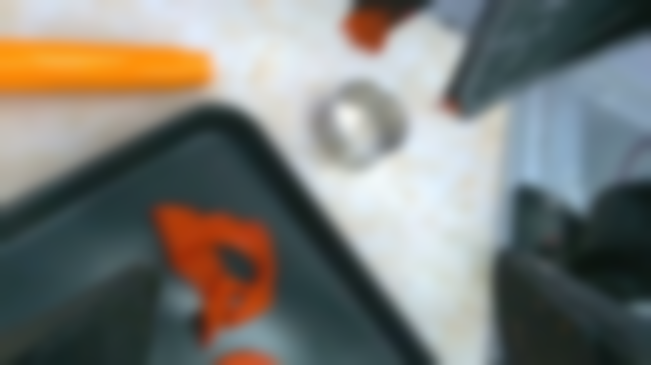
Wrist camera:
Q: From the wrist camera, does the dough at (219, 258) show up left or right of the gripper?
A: left
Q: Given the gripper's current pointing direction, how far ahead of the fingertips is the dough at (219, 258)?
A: 149 mm
